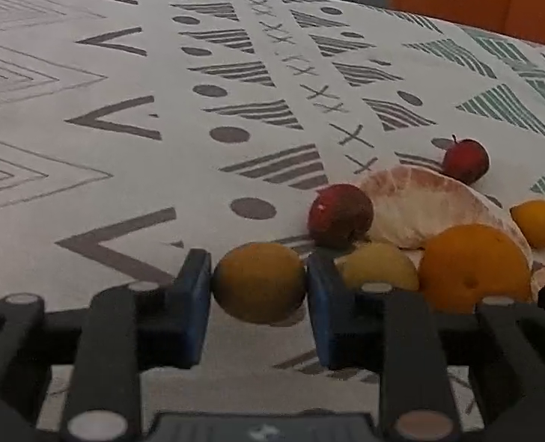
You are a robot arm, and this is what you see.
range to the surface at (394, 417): 3 inches
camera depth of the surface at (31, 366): 3 inches
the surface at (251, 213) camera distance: 9 inches
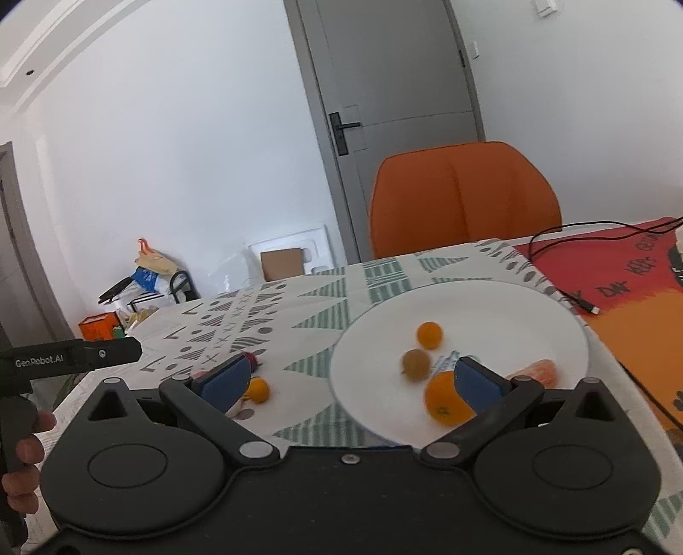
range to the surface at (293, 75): 54 inches
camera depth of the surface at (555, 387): 7 inches
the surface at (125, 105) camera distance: 55 inches
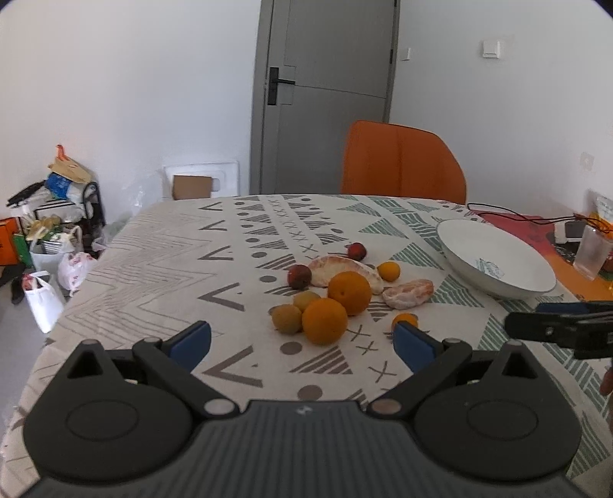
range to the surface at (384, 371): 8 inches
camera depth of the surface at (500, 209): 28 inches
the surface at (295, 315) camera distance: 9 inches
